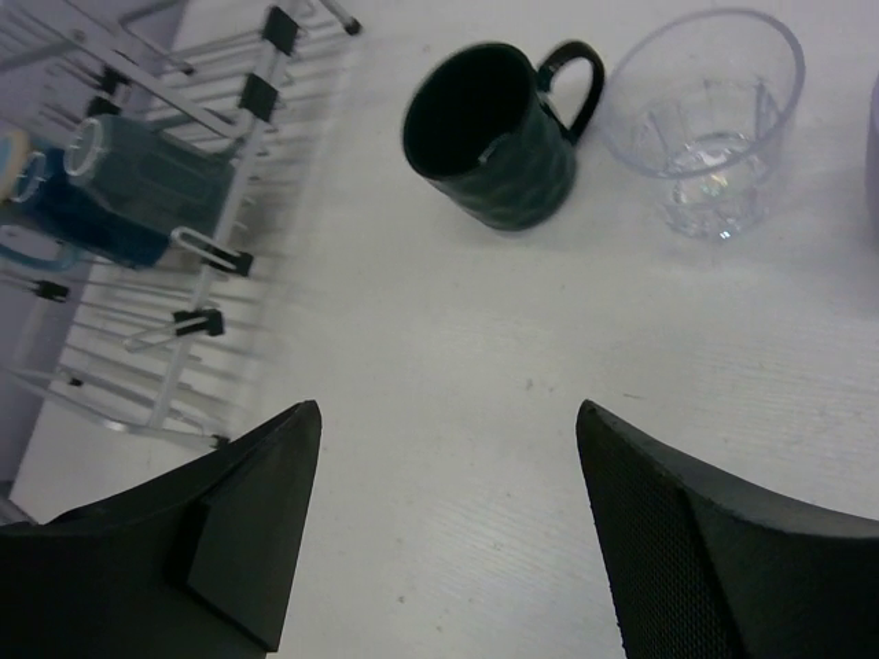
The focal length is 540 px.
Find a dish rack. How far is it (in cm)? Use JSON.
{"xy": [132, 374], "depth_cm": 57.8}
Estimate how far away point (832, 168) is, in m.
0.279
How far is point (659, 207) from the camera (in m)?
0.322
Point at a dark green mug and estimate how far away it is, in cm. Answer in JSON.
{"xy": [484, 133], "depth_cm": 37.6}
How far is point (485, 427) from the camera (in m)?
0.345
